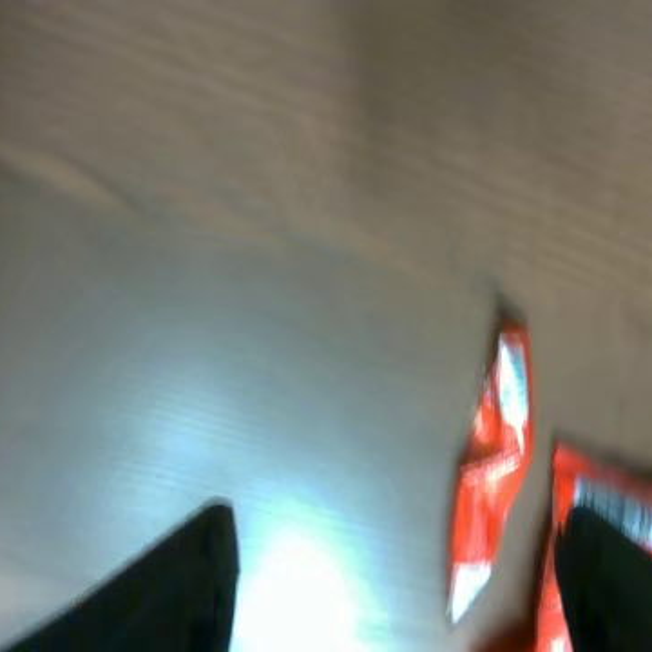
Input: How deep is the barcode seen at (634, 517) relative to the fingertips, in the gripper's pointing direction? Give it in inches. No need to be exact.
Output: 6 inches
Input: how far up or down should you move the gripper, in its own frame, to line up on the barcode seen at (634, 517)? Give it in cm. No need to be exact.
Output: 14 centimeters down
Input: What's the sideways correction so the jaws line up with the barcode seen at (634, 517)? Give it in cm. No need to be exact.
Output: 12 centimeters right
